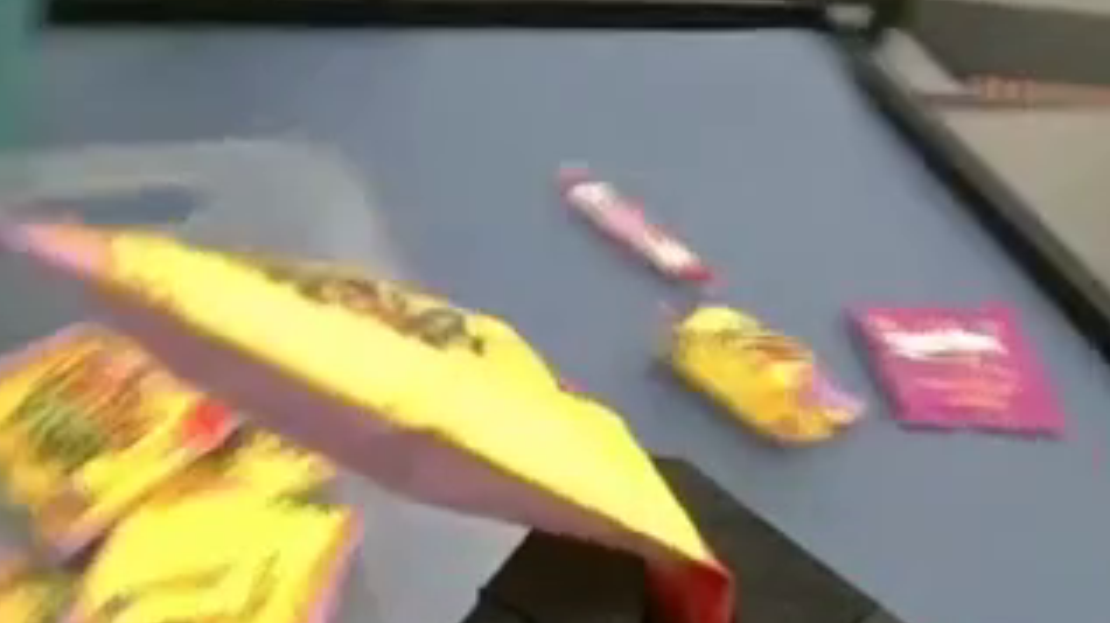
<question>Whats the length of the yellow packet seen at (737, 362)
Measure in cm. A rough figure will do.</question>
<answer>7 centimeters</answer>
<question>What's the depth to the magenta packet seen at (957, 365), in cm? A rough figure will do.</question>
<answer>50 centimeters</answer>
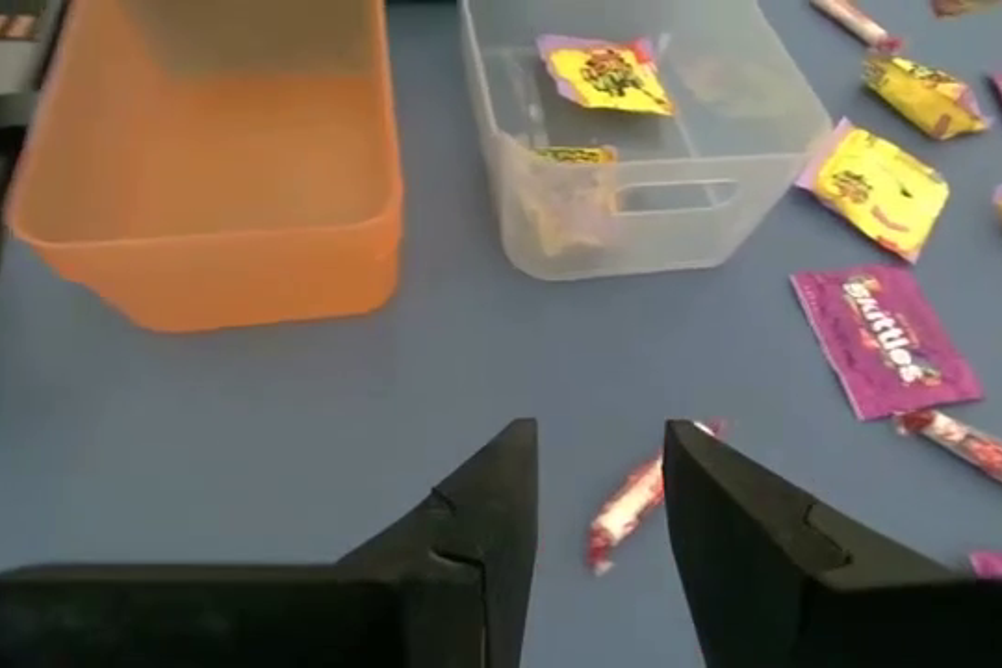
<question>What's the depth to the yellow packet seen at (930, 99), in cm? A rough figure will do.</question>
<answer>37 centimeters</answer>
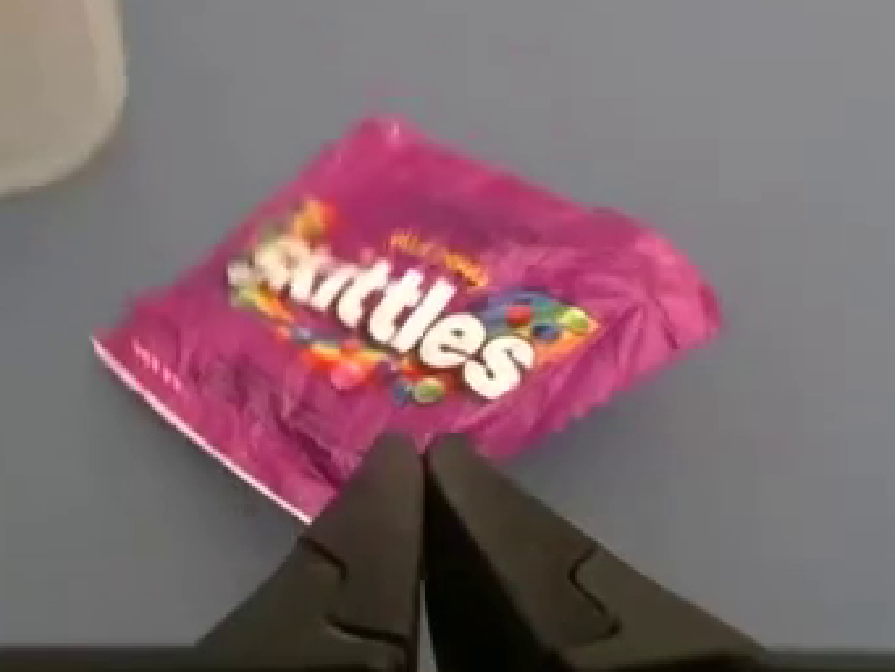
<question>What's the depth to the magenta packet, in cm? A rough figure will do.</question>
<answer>13 centimeters</answer>
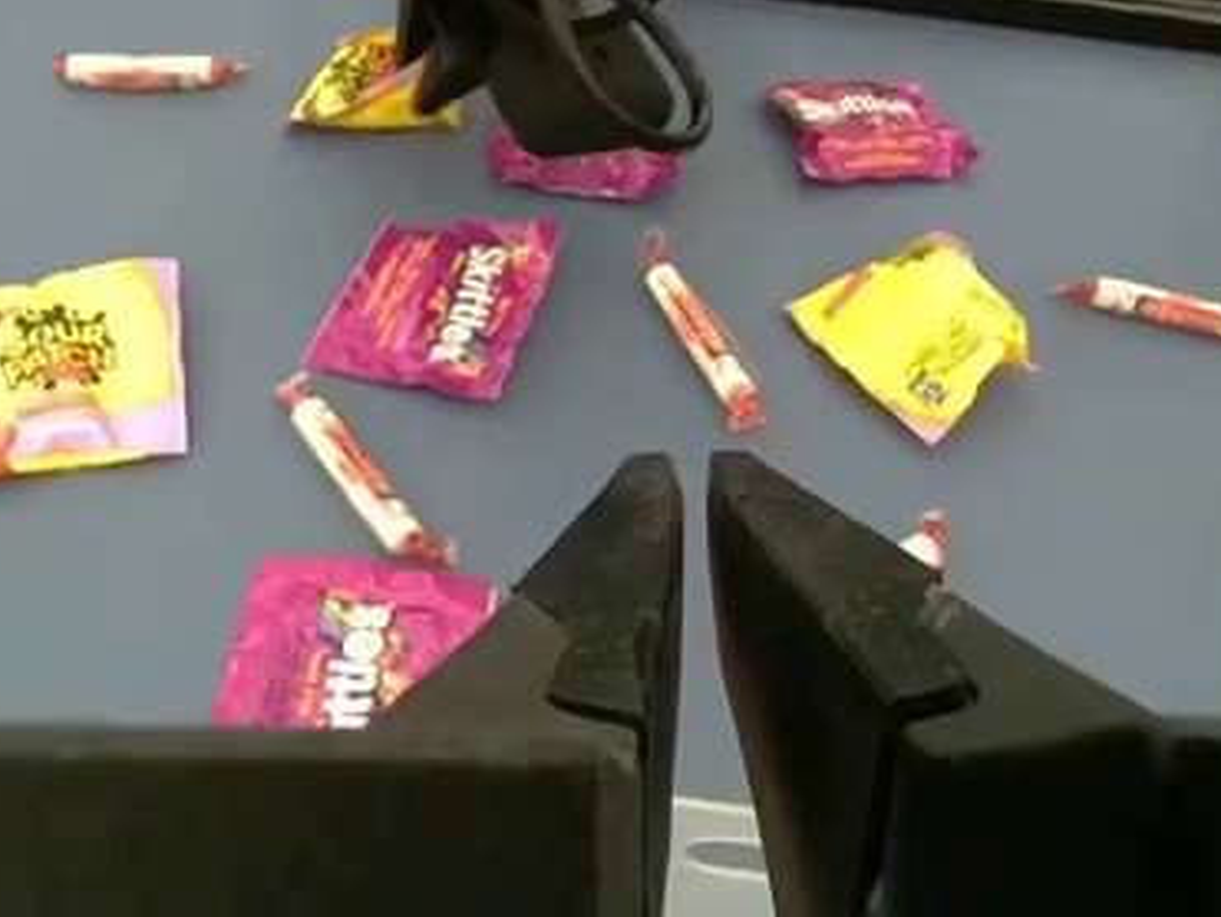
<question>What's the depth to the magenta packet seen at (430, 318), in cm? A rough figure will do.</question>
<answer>39 centimeters</answer>
